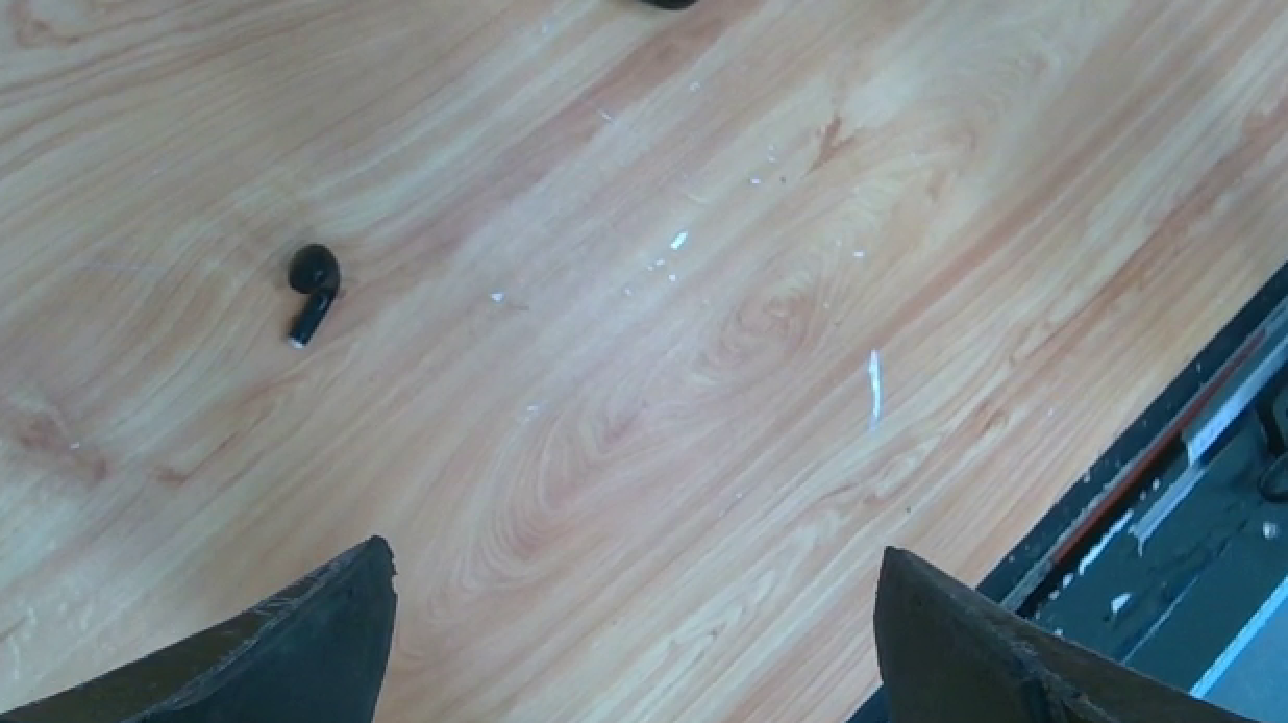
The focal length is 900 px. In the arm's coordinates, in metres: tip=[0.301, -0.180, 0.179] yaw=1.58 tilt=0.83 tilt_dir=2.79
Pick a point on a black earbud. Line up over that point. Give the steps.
Black earbud: pixel (315, 273)
Spot straight below the gripper: (451, 447)
Gap right in the picture ~ -0.042 m
Gap up in the picture ~ 0.055 m
Picture right, in the arm's axes = (cos(yaw), sin(yaw)) = (cos(1.58), sin(1.58)) = (-0.009, 1.000)
Picture up, in the arm's axes = (-sin(yaw), cos(yaw)) = (-1.000, -0.009)
Move = gap right * picture right + gap up * picture up = -0.042 * (-0.009, 1.000) + 0.055 * (-1.000, -0.009) = (-0.055, -0.042) m
Goal = tip + move = (0.301, -0.180) + (-0.055, -0.042) = (0.246, -0.222) m
Length of the move = sqrt((-0.055)**2 + (-0.042)**2) = 0.069 m
Lined up before the move (within 0.02 m)? 0.069 >= 0.02, so no
